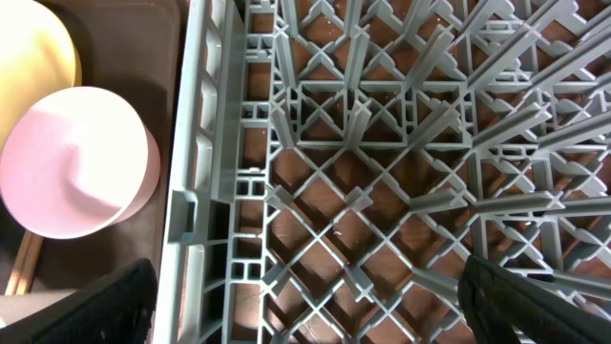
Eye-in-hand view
Which direction, right or left, do you sweep the chopstick at (24, 268) to get it farther from the gripper, as the camera sees it?
=> Left
Which way should the gripper drift, left or right, to steer clear of the brown tray at (124, 30)?
=> Right
